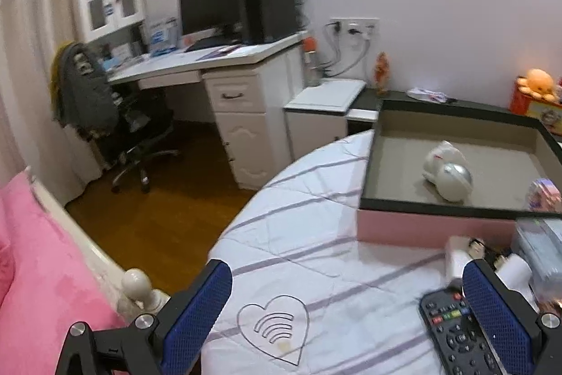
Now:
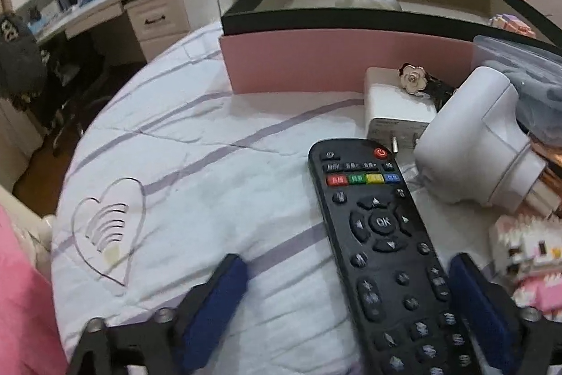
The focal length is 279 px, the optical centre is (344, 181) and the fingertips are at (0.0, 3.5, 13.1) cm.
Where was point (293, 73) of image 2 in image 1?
[401, 236]
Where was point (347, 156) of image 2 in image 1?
[440, 303]
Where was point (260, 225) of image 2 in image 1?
[388, 335]
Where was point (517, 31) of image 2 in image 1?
[548, 196]
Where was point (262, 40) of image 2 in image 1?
[385, 217]
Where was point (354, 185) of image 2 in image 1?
[446, 320]
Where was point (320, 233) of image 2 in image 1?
[421, 339]
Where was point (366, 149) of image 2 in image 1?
[450, 295]
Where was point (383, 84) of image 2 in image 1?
[459, 250]
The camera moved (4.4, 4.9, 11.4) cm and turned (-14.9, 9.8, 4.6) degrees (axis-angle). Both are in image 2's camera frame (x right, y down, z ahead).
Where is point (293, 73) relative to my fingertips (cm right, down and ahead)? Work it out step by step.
Match in image 1: (401, 236)
Lens distortion: too large to triangulate
Depth ≈ 16.9 cm
Right of the camera ≈ -3.3 cm
Down from the camera ≈ -6.9 cm
From the fingertips = (right, down, depth) - fingertips = (-3.3, -6.9, 16.9) - (0.0, 3.5, 13.1) = (-3.3, -10.4, 3.8) cm
Between the fingers? no
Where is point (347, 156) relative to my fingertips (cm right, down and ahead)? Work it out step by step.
Match in image 1: (440, 303)
Lens distortion: too large to triangulate
Depth ≈ 13.5 cm
Right of the camera = (x - centre x) · depth / focal length = (347 - 344) · 13.5 / 279 = 0.1 cm
Down from the camera = (y - centre y) · depth / focal length = (156 - 181) · 13.5 / 279 = -1.2 cm
From the fingertips = (right, down, depth) - fingertips = (0.1, -1.2, 13.5) - (0.0, 3.5, 13.1) = (0.1, -4.7, 0.4) cm
Between the fingers? no
